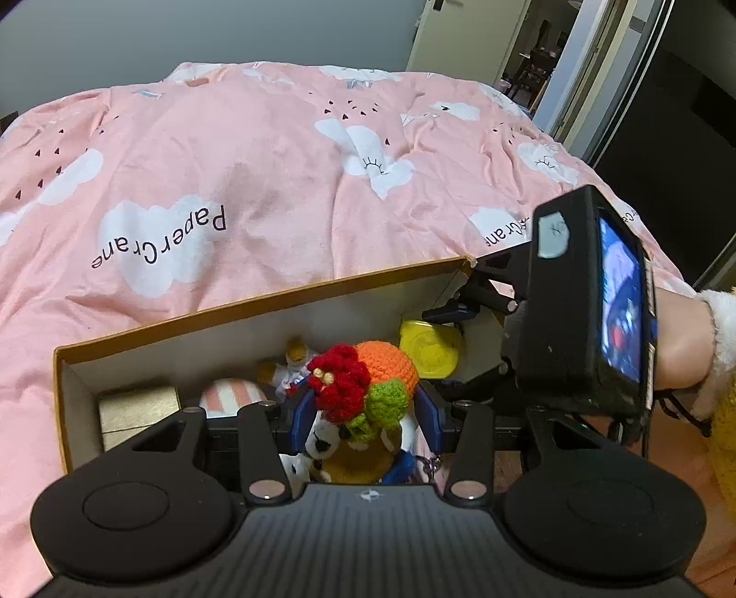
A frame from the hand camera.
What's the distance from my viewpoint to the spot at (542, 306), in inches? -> It's 4.1 inches away.
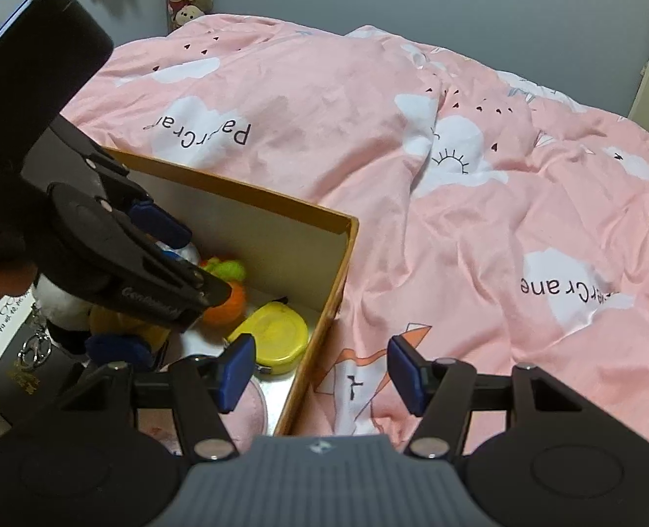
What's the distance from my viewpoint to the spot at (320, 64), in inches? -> It's 16.9 inches away.
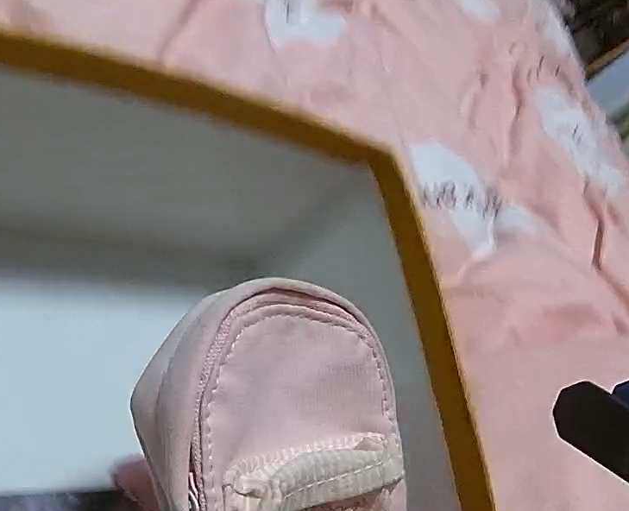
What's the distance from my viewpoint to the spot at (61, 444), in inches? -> It's 9.2 inches away.
